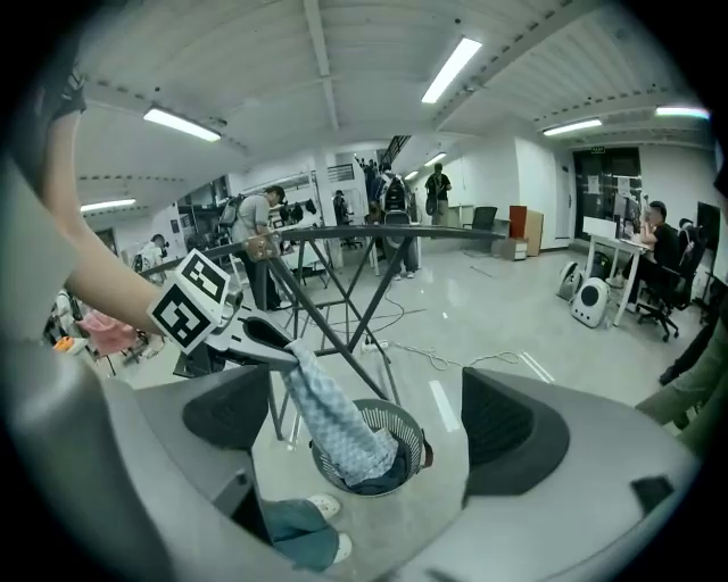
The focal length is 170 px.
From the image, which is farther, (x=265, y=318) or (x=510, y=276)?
(x=510, y=276)

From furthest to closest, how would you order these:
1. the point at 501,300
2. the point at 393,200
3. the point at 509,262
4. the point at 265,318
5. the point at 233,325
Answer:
1. the point at 509,262
2. the point at 393,200
3. the point at 501,300
4. the point at 265,318
5. the point at 233,325

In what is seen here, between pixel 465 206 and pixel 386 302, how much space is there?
3823 millimetres

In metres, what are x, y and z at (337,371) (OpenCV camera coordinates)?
(-0.189, 0.576, 1.087)

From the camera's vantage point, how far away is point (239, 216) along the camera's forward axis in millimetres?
1497

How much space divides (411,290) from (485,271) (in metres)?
1.36

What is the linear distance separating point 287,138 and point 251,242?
3.95 meters

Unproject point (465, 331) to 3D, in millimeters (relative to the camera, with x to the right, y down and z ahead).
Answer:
(812, 362, 1242)

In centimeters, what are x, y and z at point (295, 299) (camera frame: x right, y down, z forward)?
(-35.9, 6.7, 84.3)

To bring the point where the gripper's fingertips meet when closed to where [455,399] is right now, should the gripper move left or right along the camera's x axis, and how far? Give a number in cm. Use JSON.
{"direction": "right", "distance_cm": 49.0}

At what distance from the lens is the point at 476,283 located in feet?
6.59

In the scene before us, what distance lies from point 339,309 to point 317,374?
1.72 metres

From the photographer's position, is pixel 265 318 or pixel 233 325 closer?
pixel 233 325

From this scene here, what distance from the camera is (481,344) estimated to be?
1069 mm

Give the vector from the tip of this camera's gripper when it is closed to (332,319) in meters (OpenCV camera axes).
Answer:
(-0.325, 0.291, 1.618)

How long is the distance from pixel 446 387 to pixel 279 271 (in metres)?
1.02

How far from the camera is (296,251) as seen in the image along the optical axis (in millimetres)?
2099

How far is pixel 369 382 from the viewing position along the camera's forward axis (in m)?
0.53

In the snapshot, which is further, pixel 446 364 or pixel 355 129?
pixel 355 129

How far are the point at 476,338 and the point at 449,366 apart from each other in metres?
0.37

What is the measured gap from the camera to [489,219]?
278.0cm

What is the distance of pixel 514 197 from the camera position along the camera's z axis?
252.6 centimetres

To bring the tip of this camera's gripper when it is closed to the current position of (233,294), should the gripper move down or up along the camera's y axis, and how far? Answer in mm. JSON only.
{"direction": "up", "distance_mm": 43}

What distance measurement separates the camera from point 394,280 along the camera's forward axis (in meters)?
2.50

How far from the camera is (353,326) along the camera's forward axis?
1.55 m

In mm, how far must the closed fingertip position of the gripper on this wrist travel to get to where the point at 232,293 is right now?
175

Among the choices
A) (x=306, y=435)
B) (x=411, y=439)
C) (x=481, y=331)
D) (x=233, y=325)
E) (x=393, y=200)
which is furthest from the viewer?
(x=393, y=200)
